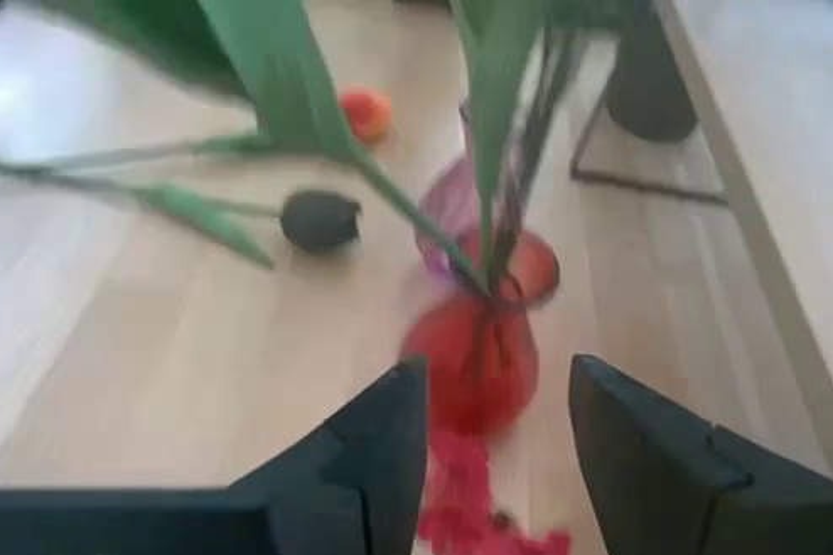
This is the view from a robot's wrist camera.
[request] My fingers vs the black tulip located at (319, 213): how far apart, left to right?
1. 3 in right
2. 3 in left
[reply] 2
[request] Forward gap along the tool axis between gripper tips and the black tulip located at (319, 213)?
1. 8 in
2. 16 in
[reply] 1
